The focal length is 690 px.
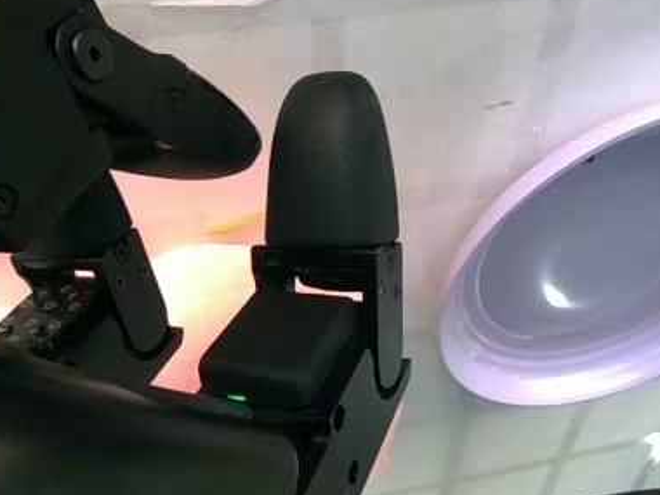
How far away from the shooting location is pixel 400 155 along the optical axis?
276mm

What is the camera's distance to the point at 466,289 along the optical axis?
0.321 meters

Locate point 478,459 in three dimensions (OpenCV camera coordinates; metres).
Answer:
(0.104, 0.148, 0.473)

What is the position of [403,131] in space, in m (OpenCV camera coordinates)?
(0.028, -0.045, 0.268)

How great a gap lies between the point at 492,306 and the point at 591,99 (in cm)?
11.1

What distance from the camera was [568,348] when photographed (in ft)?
1.228

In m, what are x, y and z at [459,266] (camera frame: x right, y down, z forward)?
(0.057, 0.009, 0.303)

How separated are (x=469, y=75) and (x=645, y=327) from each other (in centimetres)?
19.5

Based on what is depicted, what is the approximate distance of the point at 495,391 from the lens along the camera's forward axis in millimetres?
346

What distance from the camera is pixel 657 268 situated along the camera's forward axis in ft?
1.159

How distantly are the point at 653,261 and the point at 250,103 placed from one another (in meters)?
0.228

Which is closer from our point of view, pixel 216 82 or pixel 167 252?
pixel 216 82

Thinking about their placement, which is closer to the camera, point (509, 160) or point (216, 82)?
point (216, 82)

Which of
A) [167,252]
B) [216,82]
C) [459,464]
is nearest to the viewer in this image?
[216,82]

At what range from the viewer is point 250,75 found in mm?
235

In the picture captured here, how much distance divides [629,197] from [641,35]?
80 mm

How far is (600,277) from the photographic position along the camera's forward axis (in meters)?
0.352

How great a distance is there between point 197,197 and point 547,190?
0.150 metres

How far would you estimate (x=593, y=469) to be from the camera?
0.523 metres

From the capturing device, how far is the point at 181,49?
222 mm

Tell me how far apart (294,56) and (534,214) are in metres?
0.136

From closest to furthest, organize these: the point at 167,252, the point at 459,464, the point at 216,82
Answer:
the point at 216,82 < the point at 167,252 < the point at 459,464
